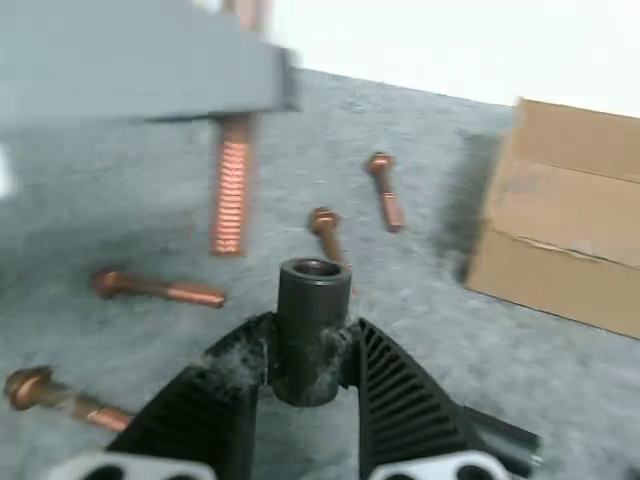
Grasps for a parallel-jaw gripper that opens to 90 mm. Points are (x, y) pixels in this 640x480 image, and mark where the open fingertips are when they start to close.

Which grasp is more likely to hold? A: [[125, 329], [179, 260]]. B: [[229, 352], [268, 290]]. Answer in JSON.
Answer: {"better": "A", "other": "misses"}

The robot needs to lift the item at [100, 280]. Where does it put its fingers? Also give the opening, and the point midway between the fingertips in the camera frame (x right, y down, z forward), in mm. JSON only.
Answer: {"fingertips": [[139, 315], [172, 271]], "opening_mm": 33, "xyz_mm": [-97, 29, 251]}

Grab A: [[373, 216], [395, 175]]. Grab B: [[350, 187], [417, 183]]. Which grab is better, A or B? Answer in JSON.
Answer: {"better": "B", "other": "finger_hits_object"}

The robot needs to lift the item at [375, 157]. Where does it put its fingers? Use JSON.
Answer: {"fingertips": [[362, 195], [407, 194]]}

